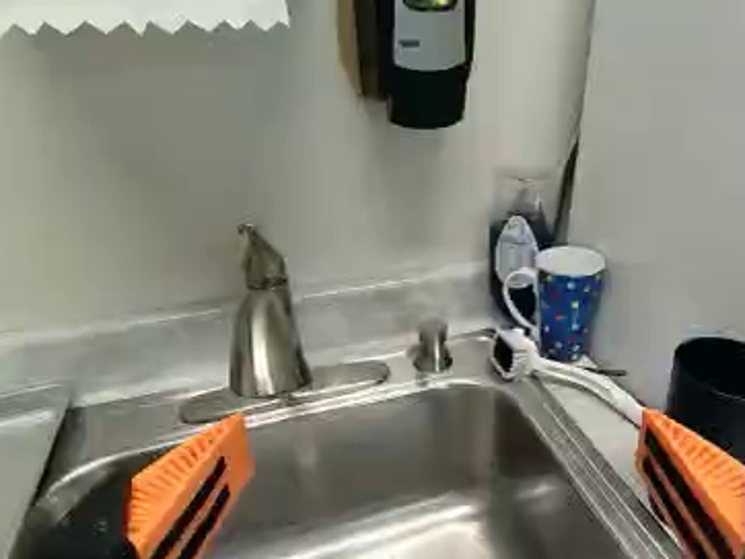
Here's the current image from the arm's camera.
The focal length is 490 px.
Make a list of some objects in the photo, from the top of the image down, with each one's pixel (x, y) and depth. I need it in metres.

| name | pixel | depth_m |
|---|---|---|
| clear bottle | [519, 229] | 0.666 |
| blue patterned mug | [569, 278] | 0.606 |
| white dish brush | [515, 356] | 0.629 |
| metal faucet | [268, 360] | 0.382 |

